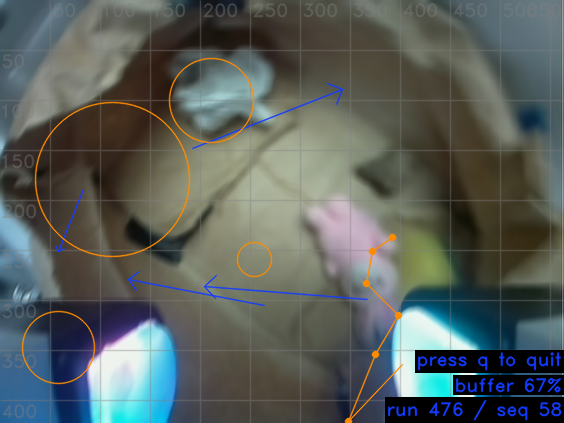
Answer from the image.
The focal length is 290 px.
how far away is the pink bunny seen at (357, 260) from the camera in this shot ~183 mm
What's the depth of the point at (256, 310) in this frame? ~223 mm
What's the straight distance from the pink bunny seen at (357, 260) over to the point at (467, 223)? ~95 mm
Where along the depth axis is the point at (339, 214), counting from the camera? ~187 mm
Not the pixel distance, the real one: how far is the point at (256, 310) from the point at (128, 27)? ~194 mm
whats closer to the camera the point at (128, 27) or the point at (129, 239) the point at (128, 27)
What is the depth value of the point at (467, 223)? ~205 mm
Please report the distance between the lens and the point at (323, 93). ~218 mm
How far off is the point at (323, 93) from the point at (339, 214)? ~97 mm
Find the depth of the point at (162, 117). ~223 mm
